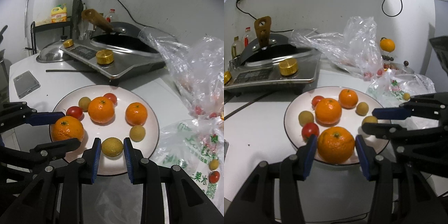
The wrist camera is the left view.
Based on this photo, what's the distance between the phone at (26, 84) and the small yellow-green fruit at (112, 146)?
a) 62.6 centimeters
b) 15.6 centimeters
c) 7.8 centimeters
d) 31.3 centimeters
d
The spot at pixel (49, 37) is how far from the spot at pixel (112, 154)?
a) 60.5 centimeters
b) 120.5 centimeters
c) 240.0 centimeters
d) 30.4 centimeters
b
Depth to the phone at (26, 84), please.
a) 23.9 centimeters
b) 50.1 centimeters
a
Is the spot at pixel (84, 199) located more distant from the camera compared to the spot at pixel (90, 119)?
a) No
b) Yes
a
